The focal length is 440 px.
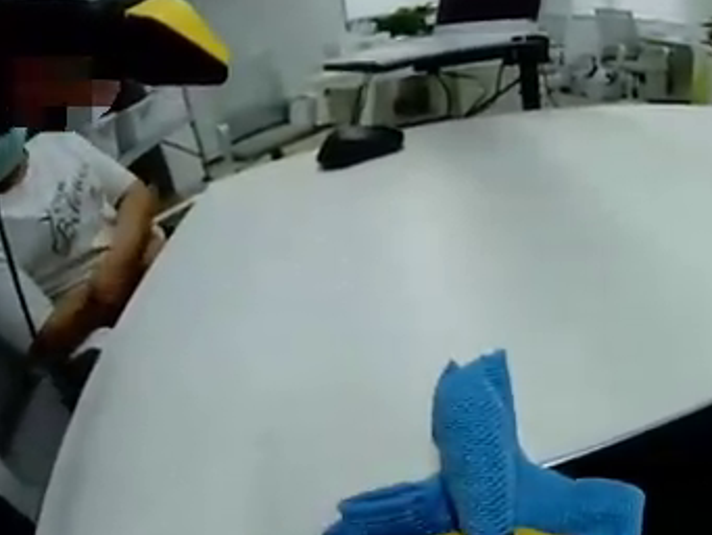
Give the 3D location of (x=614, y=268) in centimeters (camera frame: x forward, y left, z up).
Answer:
(21.6, -14.3, 0.3)

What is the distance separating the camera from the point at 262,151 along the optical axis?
2.547 meters

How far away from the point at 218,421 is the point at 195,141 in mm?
4084

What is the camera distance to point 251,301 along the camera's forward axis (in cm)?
28.2

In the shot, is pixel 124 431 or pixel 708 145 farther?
pixel 708 145

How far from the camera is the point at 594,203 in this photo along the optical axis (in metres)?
0.287

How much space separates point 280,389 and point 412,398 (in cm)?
6.6

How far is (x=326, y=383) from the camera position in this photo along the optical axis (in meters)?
0.199

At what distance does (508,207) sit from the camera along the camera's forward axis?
308 mm

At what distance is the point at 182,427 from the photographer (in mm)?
200

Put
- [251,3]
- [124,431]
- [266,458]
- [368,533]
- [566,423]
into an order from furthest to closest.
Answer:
1. [251,3]
2. [124,431]
3. [266,458]
4. [566,423]
5. [368,533]

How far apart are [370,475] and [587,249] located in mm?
184

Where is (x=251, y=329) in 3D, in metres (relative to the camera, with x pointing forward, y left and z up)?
(0.255, 0.063, -0.034)

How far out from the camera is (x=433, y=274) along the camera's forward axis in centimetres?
25.3

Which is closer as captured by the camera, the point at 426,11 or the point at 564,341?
the point at 564,341

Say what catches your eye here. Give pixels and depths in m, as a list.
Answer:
- round white table [401, 287]: 0.250 m
- blue cleaning cloth [485, 464]: 0.106 m

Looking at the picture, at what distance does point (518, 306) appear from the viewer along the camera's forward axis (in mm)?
209

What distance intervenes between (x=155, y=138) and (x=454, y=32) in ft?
8.556
